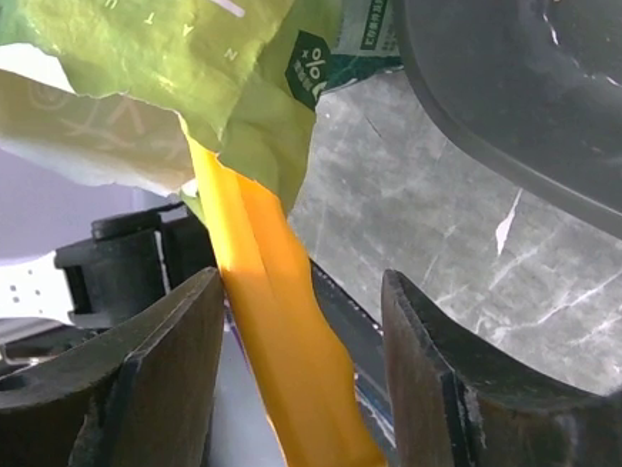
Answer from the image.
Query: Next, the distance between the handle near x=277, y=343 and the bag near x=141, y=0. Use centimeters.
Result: Approx. 11.3 centimeters.
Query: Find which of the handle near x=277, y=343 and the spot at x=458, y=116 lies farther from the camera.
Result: The spot at x=458, y=116.
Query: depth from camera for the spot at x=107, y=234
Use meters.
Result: Approx. 0.433 meters.
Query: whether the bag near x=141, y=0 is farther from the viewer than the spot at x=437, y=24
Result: No.
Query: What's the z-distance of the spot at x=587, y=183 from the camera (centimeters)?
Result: Approx. 17.0 centimeters.
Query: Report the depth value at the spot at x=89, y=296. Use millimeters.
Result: Approx. 441 millimeters.
